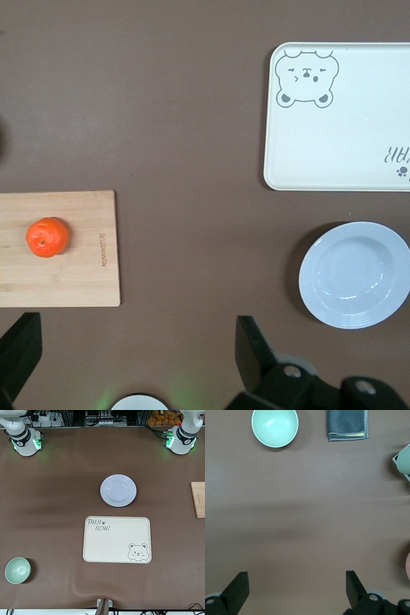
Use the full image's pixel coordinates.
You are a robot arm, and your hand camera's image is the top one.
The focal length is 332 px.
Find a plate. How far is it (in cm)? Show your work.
Position in the image: (356, 275)
Opposite edges: (315, 317), (398, 234)
Size in the image = √((398 − 315)² + (317 − 234)²) = 117 px
Physical size ≈ 22.5 cm
Distance from the camera = focal length × physical size ÷ size in the image = 332 × 22.5 ÷ 117 = 63.8 cm
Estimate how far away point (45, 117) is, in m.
0.630
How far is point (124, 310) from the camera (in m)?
0.696
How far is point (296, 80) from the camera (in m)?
0.606
